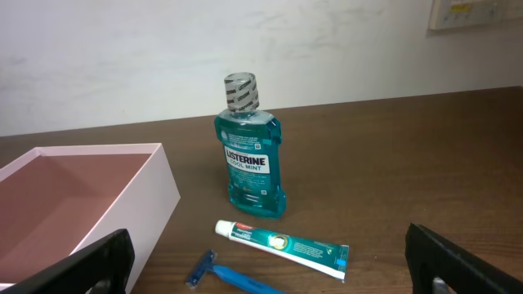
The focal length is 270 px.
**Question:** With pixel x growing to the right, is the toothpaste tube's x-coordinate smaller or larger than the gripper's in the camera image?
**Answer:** larger

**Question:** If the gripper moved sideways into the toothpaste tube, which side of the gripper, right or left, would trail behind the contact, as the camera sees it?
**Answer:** left

